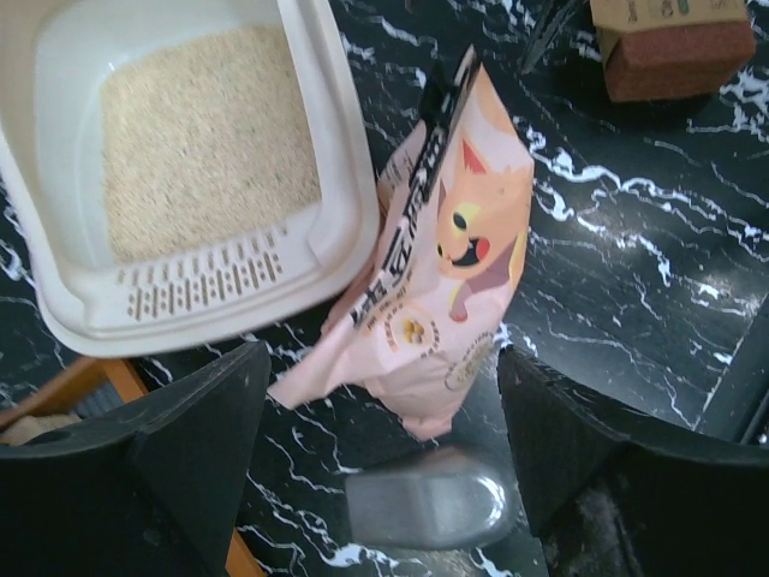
[INFO] true length of the grey scoop (centimetres): 13
[INFO] the grey scoop_width (centimetres): 7
[INFO] distance from the grey scoop @ [445, 498] to the bag @ [410, 331] (centimetres): 14
[INFO] distant one of the bag, the grey scoop: grey scoop
